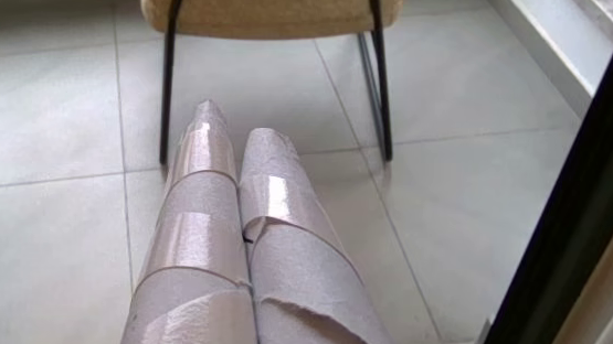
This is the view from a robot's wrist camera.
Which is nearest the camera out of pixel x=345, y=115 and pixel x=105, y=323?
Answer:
Pixel x=105, y=323 is closest.
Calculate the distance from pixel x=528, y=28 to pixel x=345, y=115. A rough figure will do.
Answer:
I'd say 0.6 m.
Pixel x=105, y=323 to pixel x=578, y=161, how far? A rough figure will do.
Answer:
Looks like 0.9 m.
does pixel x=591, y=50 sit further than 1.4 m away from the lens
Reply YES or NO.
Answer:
YES
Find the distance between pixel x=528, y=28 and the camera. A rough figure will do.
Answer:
It's roughly 2.2 m from the lens.
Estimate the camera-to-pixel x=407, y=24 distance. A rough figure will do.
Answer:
Looks like 2.2 m.
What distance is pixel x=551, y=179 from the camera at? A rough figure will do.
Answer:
Estimated at 1.8 m.
